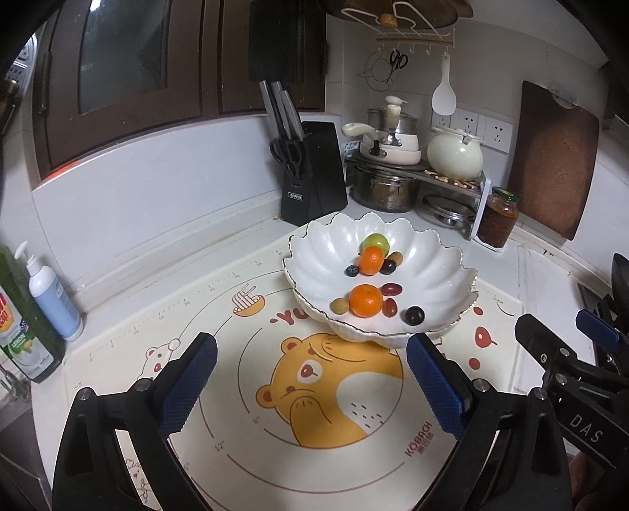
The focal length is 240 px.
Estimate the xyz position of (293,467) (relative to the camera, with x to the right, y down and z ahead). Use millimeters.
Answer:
(-17, 191, 171)

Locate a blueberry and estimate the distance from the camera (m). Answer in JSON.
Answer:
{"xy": [352, 270], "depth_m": 0.387}

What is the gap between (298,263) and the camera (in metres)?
0.357

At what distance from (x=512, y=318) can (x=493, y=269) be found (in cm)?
15.7

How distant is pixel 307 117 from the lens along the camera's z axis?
0.550 meters

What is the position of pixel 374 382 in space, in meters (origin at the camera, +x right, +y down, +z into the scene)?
(0.073, 0.133, 0.251)

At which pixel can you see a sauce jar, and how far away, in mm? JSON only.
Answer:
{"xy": [497, 217], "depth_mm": 457}

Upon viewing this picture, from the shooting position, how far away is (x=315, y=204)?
1.716 feet

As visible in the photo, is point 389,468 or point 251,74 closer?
point 389,468

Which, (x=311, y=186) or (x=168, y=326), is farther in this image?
(x=311, y=186)

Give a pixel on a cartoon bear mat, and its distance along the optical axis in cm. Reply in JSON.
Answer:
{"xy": [244, 393], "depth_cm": 23.7}

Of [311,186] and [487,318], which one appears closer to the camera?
[487,318]

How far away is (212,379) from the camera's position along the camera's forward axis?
248 millimetres

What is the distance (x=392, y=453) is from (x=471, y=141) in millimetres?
644

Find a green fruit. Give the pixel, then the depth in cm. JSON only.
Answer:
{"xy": [376, 243], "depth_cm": 40.1}

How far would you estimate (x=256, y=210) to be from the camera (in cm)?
54.5

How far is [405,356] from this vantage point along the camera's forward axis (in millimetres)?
277

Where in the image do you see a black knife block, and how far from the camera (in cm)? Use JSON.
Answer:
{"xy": [315, 173], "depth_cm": 47.7}

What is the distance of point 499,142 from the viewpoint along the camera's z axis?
0.467 m

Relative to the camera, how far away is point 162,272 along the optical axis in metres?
0.406

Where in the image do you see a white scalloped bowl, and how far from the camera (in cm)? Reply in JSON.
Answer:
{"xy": [444, 267], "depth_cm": 36.5}

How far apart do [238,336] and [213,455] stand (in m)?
0.161

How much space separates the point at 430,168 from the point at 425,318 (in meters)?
0.461
